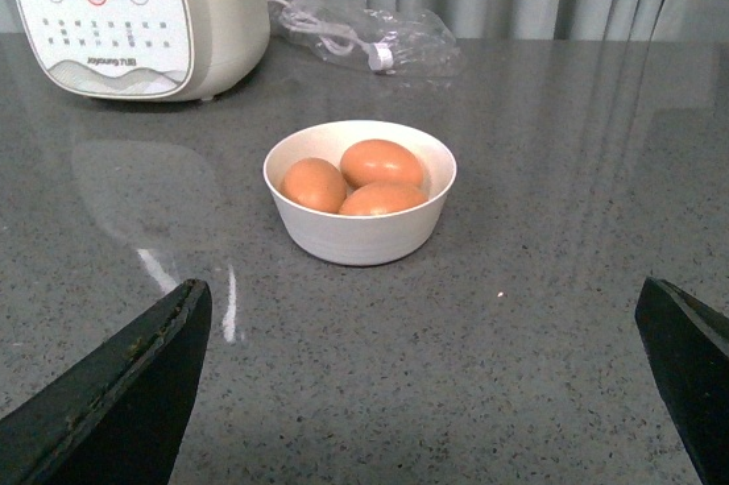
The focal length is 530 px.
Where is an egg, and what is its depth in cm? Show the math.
Pixel: (313, 183)
Endpoints: (287, 170), (344, 198)
Size in the image = √((344 − 287)² + (198 − 170)²) = 64 px
Real size ≈ 4.1 cm
Distance = focal length × real size / size in the image = 530 × 4.1 / 64 = 34.0 cm
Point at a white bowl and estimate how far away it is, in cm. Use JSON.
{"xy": [360, 241], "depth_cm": 29.2}
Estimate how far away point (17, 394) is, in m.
0.24
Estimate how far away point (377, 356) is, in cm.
25.8
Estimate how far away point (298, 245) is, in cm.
33.1
